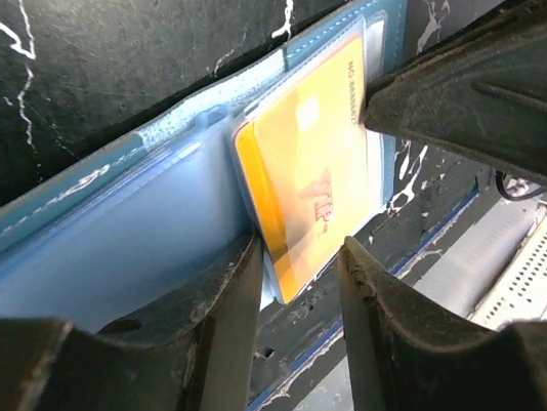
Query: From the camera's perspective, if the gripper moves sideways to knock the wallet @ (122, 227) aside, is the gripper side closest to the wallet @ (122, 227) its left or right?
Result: left
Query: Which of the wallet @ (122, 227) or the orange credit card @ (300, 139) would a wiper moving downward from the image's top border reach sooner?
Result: the orange credit card
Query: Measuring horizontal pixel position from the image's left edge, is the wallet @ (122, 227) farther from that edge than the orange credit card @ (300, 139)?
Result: no
